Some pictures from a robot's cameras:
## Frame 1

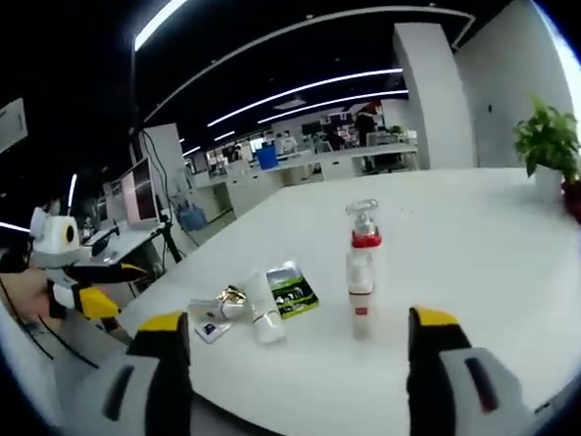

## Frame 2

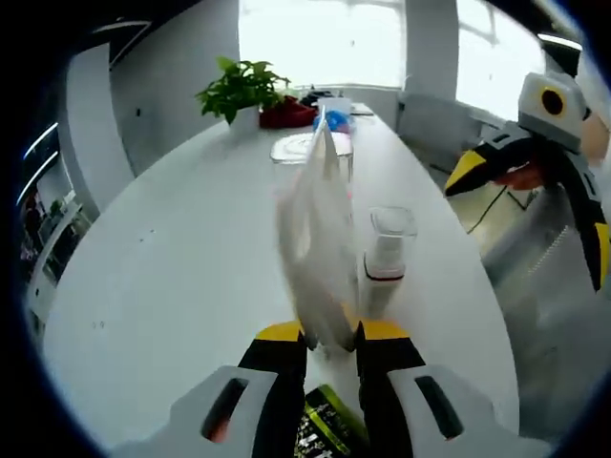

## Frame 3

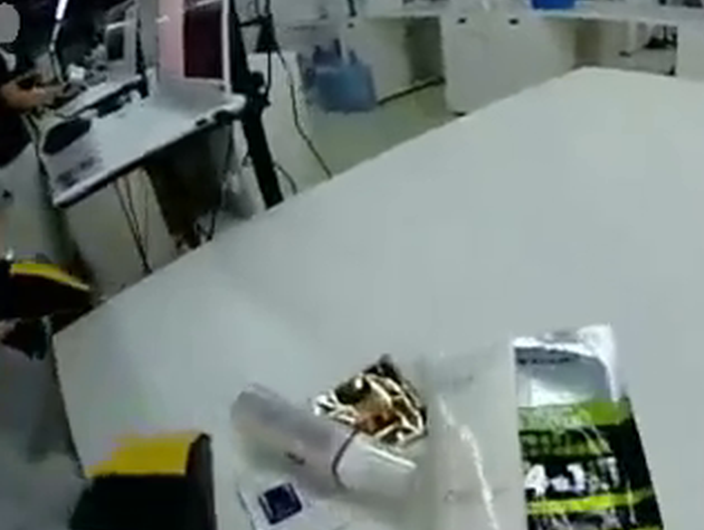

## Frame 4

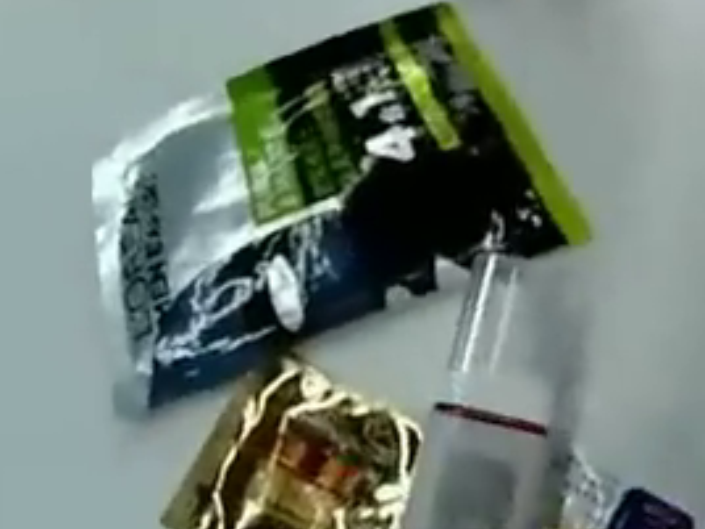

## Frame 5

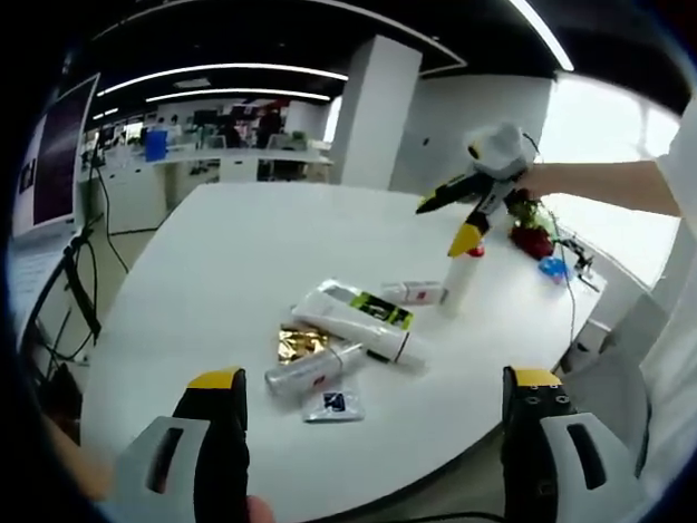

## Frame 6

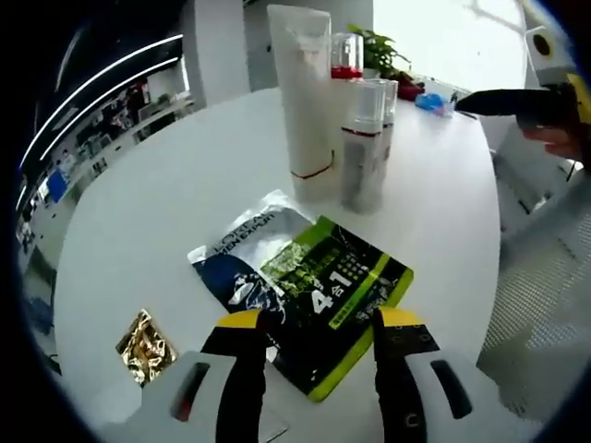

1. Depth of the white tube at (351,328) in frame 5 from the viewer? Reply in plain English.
About 291 millimetres.
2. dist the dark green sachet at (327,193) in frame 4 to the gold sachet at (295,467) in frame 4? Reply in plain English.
Close to 86 millimetres.
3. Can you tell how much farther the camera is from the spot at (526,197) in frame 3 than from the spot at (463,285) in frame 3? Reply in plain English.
It's 98 millimetres deeper.
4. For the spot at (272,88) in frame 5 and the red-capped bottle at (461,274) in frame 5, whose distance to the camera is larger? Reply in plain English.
The spot at (272,88) in frame 5 lies farther out.
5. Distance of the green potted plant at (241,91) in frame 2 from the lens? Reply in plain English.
It's roughly 558 millimetres from the lens.
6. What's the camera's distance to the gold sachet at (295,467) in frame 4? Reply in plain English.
About 147 millimetres.
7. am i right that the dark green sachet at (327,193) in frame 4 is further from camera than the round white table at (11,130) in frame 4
no
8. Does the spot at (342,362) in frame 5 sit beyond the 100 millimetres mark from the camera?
yes
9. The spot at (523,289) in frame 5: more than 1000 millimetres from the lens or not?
no
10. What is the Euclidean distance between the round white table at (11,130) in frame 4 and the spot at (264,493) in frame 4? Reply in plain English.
About 238 millimetres apart.
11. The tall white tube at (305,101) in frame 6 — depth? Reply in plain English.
The tall white tube at (305,101) in frame 6 sits about 122 millimetres away.
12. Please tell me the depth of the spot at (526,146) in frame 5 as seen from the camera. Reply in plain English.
The camera is 223 millimetres from the spot at (526,146) in frame 5.
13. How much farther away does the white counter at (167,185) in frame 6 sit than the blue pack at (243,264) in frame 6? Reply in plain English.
by 103 millimetres
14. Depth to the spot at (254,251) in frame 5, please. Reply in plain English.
466 millimetres, roughly.
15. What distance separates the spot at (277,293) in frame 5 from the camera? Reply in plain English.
It's about 364 millimetres away.
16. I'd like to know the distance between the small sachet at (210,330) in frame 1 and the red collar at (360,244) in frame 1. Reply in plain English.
Straight line: 286 millimetres.
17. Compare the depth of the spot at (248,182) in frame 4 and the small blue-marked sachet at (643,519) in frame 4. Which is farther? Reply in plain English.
The more distant is the spot at (248,182) in frame 4.
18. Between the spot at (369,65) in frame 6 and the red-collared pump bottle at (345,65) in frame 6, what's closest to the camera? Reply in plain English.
The red-collared pump bottle at (345,65) in frame 6 is nearer the lens.
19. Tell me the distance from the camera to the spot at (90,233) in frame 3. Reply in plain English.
It's roughly 1730 millimetres from the lens.
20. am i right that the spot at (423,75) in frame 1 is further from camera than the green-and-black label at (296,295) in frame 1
yes
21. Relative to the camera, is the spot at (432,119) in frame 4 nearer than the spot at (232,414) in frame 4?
no
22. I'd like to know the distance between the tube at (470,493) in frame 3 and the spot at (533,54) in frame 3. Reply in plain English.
Around 2669 millimetres.
